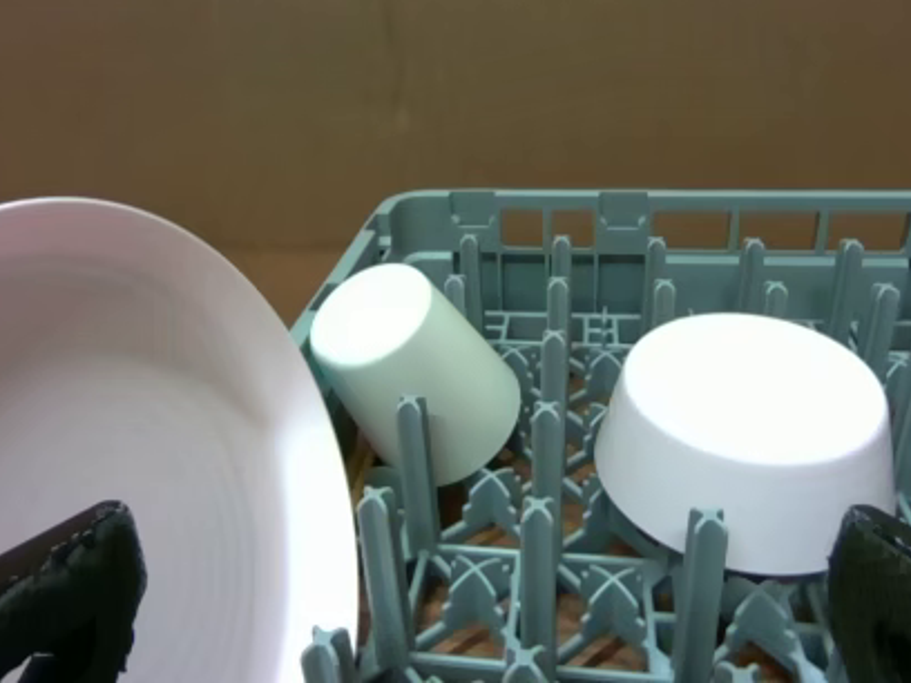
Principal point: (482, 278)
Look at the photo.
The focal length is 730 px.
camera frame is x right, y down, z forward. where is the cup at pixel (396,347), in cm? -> (-3.4, 2.7, 28.7)
